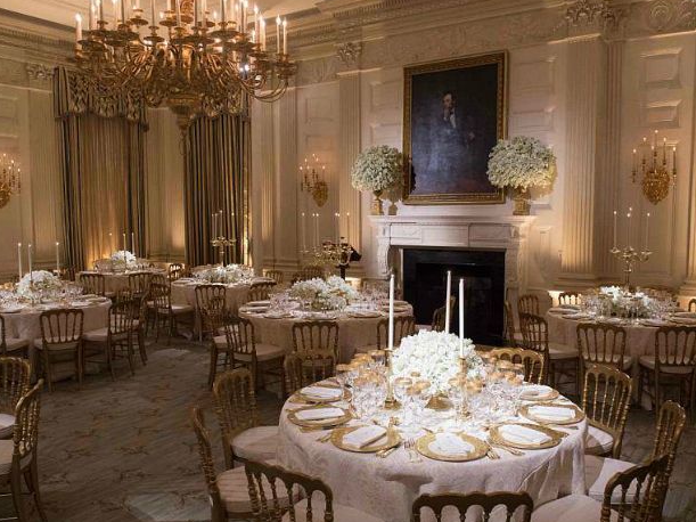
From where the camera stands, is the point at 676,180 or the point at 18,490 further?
the point at 676,180

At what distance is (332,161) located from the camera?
10.5 metres

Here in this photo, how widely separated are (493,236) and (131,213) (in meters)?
7.93

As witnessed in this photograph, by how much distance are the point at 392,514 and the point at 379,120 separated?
304 inches

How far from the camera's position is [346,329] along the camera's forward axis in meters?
6.29

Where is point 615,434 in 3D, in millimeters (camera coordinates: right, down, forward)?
(1601, 1038, 3610)

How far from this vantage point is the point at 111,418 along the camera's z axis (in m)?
5.78

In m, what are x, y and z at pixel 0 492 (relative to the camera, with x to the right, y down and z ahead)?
(-2.16, 1.44, 3.78)

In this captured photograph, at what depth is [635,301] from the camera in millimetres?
6182

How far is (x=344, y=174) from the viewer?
9975mm

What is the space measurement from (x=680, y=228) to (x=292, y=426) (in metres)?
6.55

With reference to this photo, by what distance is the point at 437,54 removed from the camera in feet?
29.5

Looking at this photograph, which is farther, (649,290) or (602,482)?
(649,290)

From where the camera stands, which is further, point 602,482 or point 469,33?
point 469,33

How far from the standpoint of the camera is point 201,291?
28.7 ft

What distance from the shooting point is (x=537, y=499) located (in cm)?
282

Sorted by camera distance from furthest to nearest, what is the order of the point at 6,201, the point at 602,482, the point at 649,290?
1. the point at 6,201
2. the point at 649,290
3. the point at 602,482

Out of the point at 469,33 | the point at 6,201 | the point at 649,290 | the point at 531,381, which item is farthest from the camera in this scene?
the point at 6,201

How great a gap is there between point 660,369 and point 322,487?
4343mm

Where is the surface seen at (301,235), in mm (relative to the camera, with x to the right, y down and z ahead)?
(-838, -461, 10856)

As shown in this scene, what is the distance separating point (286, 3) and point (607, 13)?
4946 mm

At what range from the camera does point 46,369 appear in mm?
6533

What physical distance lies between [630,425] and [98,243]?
10.4 meters
